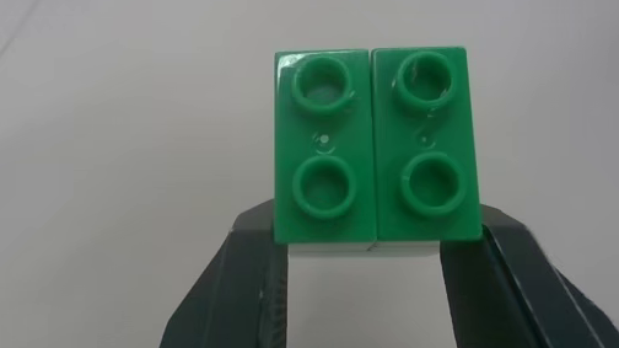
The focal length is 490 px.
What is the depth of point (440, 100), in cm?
7.6
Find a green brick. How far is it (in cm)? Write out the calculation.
Pixel: (324, 160)
Endpoints: (326, 51), (326, 242)
Span in pixels = 242 - 51 = 191 px
True span ≈ 3.1 cm
Distance from the camera = focal length * true span / span in pixels = 490 * 3.1 / 191 = 8.0 cm
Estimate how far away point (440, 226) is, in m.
0.074
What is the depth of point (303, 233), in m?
0.075
